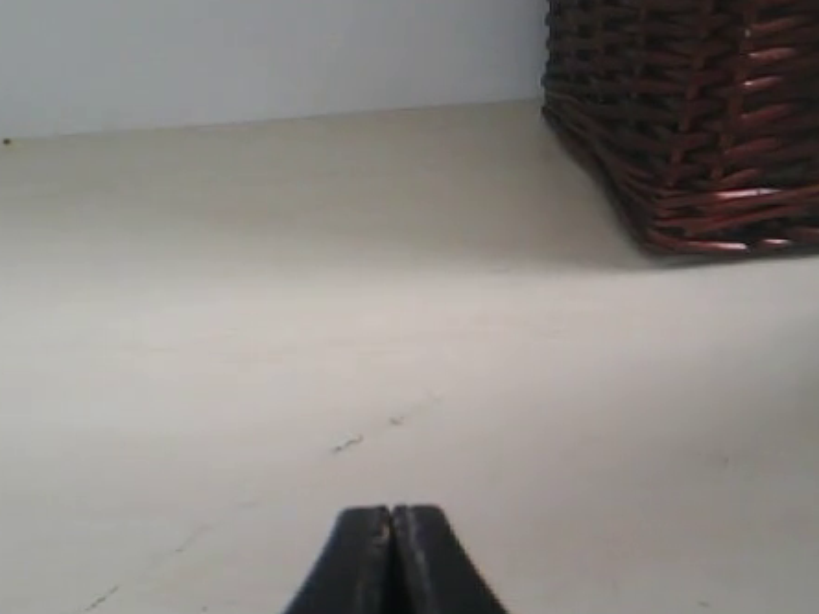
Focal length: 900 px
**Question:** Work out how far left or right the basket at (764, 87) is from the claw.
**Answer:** Right 17.3 cm

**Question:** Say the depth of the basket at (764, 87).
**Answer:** 41.8 cm

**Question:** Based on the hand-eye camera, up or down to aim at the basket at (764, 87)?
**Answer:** Up

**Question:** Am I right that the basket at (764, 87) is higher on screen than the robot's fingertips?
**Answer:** Yes

